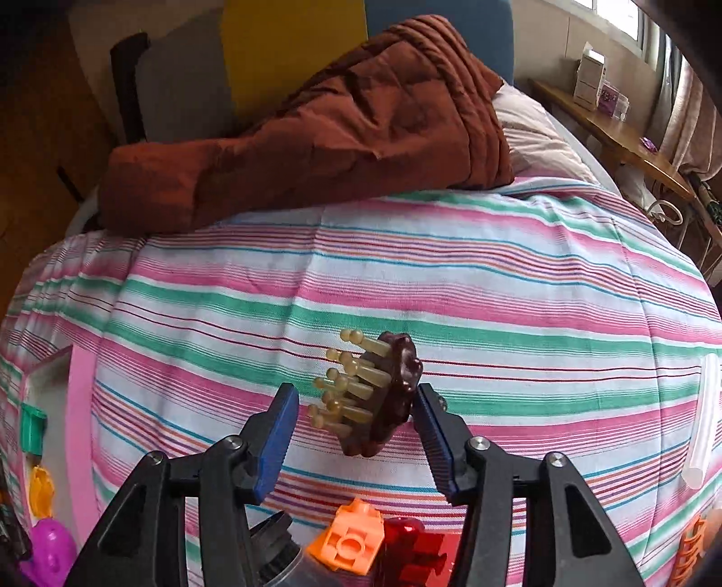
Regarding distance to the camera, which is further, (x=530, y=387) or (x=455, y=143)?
(x=455, y=143)

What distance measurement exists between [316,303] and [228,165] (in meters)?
0.151

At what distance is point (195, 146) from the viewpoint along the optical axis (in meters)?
0.209

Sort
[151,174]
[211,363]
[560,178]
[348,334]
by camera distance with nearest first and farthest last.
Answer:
1. [348,334]
2. [211,363]
3. [151,174]
4. [560,178]

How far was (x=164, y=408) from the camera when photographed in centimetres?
15.3

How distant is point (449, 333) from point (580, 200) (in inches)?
10.08

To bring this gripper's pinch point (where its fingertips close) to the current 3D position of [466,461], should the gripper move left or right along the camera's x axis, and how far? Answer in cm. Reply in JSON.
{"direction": "right", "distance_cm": 3.3}

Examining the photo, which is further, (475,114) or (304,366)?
(475,114)

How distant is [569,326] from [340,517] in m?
0.195

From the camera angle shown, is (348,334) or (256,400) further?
(256,400)

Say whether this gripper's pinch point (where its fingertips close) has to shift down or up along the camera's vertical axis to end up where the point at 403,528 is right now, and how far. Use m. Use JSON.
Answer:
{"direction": "down", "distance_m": 0.065}

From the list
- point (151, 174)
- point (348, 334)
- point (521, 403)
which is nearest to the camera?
point (348, 334)

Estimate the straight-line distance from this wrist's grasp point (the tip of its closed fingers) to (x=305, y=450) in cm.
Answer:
5.1

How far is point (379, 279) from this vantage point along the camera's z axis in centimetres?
19.3

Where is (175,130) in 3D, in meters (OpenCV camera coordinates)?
(-0.556, -0.575, 0.581)

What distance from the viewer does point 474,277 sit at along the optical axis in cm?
18.6

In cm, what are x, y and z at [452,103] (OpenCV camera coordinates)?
(9.7, -21.1, 20.3)

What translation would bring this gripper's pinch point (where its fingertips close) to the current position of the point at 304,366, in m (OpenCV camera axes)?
(-0.032, -0.005, 0.038)

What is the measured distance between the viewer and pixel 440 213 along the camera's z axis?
0.220m

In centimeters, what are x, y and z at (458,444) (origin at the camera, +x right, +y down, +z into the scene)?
(3.3, 4.1, 7.7)

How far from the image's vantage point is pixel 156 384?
16.3cm

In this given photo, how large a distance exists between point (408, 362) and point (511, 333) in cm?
9.8

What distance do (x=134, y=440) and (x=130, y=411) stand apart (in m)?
0.023

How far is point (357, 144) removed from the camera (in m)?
0.201

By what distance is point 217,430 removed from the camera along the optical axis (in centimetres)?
14.8

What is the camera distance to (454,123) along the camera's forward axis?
20.2 centimetres

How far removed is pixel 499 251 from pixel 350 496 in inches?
7.94
